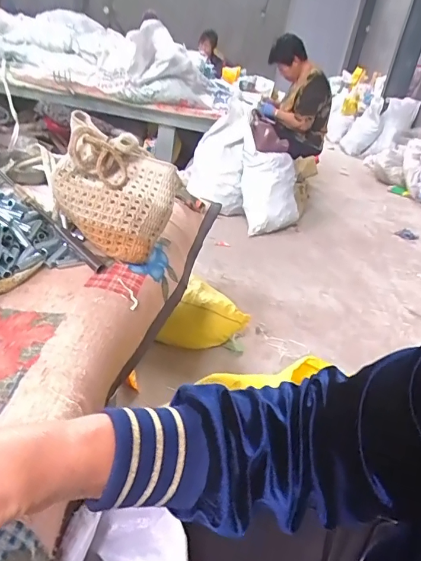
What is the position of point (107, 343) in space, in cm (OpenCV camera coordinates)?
(-11.7, 7.1, 48.8)

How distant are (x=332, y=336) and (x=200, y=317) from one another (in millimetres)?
580

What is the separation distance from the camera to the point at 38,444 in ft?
0.765

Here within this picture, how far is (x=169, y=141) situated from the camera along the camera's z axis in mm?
2418

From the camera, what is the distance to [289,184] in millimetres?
2206

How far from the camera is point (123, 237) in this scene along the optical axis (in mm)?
633

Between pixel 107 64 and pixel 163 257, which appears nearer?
pixel 163 257

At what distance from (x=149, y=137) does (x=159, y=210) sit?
6.813ft

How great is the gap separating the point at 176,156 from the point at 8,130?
101.8 cm

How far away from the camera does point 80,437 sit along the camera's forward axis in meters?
0.244

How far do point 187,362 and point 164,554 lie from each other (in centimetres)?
88.1

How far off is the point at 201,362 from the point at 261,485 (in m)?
1.009

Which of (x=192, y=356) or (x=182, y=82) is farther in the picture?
(x=182, y=82)

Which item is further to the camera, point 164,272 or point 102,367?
point 164,272

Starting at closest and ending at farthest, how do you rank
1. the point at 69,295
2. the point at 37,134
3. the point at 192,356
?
the point at 69,295, the point at 192,356, the point at 37,134

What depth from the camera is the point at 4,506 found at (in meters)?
0.213

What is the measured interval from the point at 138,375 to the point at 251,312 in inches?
24.16

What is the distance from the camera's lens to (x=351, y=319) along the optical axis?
1684 millimetres

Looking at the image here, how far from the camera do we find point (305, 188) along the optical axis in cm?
267.7

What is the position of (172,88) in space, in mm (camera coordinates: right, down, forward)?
(-189, -966, 2146)

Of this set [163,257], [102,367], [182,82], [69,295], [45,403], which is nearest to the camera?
[45,403]

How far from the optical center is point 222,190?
2.225m

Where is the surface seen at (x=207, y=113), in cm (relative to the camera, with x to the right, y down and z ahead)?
(-1.8, -92.3, 236.5)
